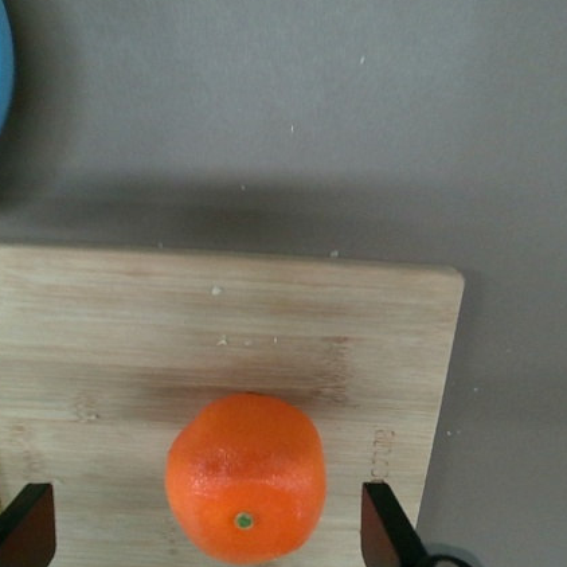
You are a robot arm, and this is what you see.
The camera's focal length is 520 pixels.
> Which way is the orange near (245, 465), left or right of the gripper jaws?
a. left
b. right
b
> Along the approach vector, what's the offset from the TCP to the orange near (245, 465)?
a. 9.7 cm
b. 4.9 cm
b
